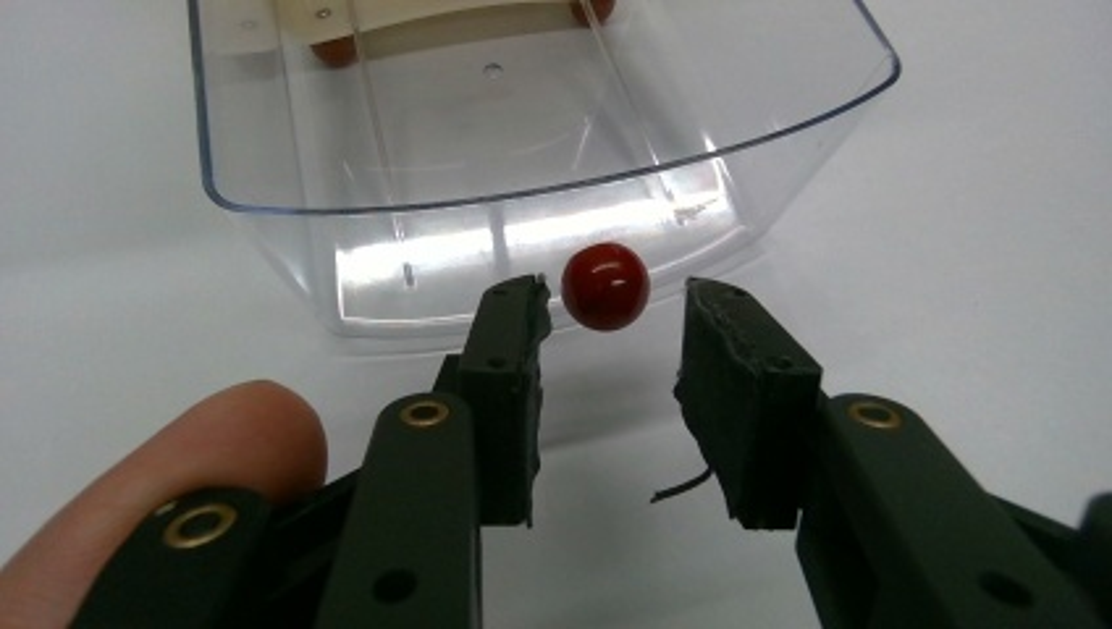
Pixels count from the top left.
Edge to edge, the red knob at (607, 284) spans 16 millimetres.
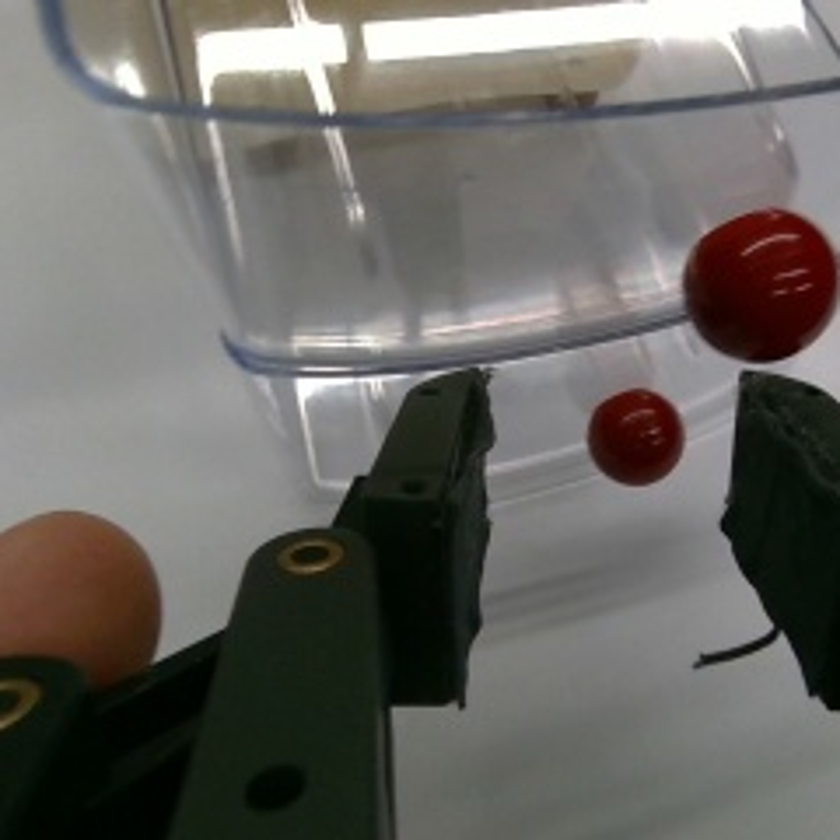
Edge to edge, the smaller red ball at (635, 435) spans 17 millimetres.
